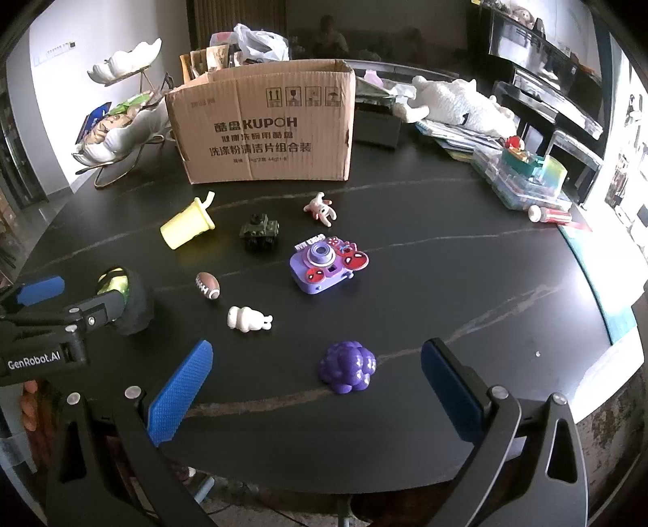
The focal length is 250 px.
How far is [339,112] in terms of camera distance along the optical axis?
240mm

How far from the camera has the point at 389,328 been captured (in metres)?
0.20

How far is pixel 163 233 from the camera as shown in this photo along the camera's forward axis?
0.23 meters

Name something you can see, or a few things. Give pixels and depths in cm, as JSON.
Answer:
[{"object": "cardboard box", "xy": [263, 126], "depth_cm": 25.7}, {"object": "purple grape toy", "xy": [348, 367], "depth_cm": 15.3}]

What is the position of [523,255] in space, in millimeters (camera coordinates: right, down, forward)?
(267, -11, 241)

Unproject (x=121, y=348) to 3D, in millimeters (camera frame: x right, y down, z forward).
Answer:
(-191, 82, 177)

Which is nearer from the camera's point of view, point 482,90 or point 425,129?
point 425,129

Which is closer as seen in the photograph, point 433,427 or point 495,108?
point 433,427

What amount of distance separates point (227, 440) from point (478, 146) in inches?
21.84

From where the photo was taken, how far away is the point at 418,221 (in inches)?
10.83

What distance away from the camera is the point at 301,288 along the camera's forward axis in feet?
0.73

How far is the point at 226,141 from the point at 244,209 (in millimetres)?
93

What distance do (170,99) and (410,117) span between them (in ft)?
1.36

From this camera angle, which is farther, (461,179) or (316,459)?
(461,179)

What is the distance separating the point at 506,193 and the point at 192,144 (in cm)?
46.2

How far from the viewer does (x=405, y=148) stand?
39.8 centimetres

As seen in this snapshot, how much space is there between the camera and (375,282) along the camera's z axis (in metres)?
0.23

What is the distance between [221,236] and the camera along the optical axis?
0.867 feet
